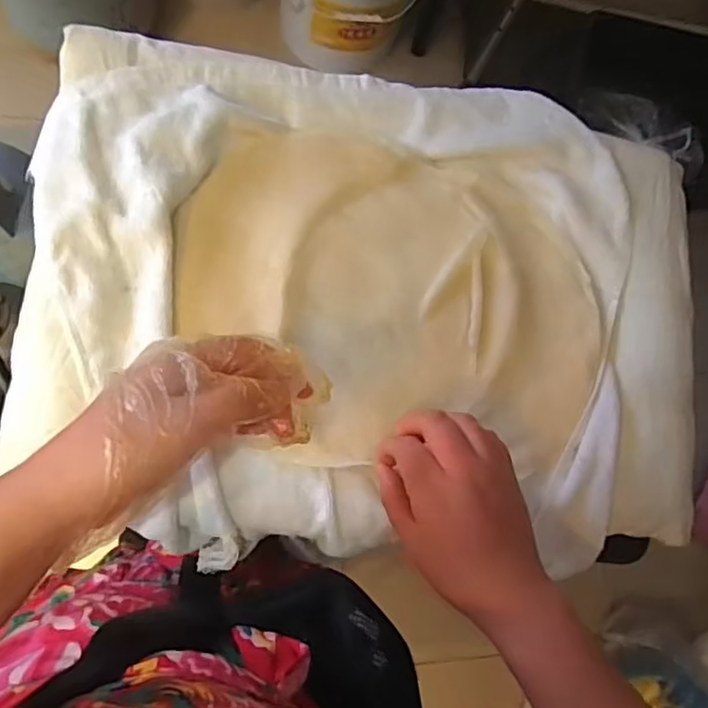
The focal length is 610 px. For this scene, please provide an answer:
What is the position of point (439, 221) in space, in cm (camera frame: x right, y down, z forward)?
(6.7, -10.5, 47.8)

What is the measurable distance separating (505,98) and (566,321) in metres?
0.203

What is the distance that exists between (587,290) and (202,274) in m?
0.302

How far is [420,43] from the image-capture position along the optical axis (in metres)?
1.565

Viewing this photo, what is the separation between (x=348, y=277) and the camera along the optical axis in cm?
45.4

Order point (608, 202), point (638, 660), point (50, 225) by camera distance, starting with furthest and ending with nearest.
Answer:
point (638, 660), point (608, 202), point (50, 225)

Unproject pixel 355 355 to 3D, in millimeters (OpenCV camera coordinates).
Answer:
(1, 1, 444)

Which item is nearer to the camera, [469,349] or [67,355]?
[67,355]

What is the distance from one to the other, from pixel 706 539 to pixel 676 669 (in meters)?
0.349

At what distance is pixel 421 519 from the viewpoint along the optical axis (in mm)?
361

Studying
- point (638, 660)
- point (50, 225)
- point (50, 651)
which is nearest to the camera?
point (50, 651)

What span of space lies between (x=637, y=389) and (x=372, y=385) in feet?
0.685

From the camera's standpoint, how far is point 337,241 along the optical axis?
0.458m

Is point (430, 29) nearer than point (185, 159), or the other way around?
point (185, 159)

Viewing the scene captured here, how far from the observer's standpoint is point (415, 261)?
1.530ft

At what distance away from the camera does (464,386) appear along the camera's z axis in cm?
45.6

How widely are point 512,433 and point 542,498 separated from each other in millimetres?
51

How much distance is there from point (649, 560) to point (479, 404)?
4.471ft

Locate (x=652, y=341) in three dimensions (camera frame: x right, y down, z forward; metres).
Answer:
(0.235, -0.010, 0.476)

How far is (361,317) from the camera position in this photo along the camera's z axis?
1.480 feet

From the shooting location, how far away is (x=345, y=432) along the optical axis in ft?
1.415

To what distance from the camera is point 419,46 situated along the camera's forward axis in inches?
61.89

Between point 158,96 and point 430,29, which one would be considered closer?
point 158,96
